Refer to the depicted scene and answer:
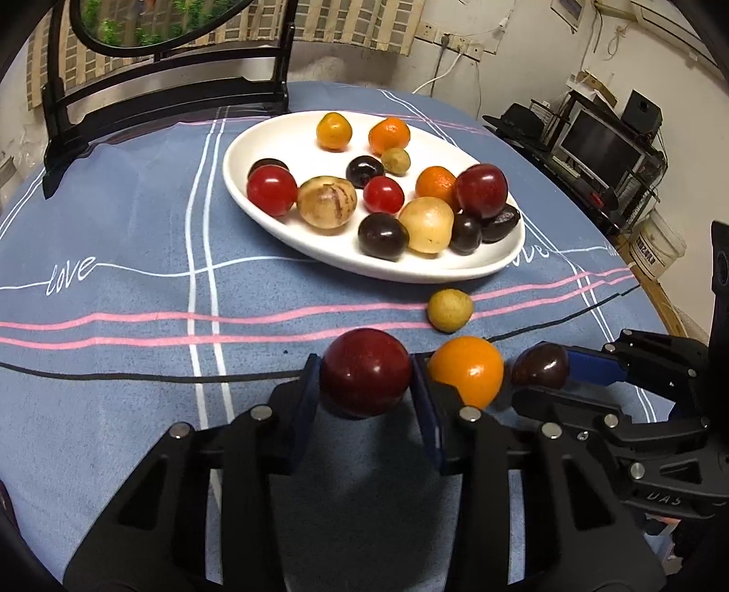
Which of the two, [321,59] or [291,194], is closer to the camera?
[291,194]

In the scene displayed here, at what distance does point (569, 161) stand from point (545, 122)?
0.830ft

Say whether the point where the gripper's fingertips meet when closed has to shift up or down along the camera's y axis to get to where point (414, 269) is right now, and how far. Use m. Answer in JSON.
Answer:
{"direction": "up", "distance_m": 0.044}

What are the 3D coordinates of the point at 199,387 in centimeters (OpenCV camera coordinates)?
(-7.7, 4.6, 10.9)

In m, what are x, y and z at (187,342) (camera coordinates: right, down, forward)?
(-0.087, 0.026, 0.116)

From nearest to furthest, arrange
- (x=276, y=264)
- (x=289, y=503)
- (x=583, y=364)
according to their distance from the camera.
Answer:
(x=289, y=503)
(x=583, y=364)
(x=276, y=264)

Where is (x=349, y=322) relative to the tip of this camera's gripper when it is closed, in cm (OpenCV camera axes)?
(-0.8, -1.7, 1.8)

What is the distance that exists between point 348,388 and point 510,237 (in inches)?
6.89

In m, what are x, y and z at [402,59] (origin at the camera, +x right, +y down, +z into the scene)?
(0.144, -0.878, 0.800)

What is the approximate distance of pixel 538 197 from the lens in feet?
1.029

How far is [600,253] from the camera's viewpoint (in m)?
0.273

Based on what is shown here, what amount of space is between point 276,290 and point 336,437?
0.273ft

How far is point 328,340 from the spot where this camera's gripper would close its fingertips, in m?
0.022

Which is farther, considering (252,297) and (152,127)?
(152,127)

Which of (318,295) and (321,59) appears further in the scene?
(321,59)

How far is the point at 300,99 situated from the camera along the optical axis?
1.190 feet

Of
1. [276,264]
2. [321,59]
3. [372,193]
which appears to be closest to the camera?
[276,264]

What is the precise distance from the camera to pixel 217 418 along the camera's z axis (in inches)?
4.03

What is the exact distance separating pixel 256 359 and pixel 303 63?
103.1cm

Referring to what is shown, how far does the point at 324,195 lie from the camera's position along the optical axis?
160 millimetres

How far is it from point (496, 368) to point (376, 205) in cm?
13.4

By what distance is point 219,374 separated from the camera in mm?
114

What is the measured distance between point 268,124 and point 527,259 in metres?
0.272

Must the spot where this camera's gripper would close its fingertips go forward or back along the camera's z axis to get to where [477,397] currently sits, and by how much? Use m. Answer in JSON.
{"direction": "back", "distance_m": 0.022}

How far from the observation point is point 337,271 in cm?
16.7

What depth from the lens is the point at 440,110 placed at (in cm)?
45.3

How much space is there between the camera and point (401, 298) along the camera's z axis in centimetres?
16.8
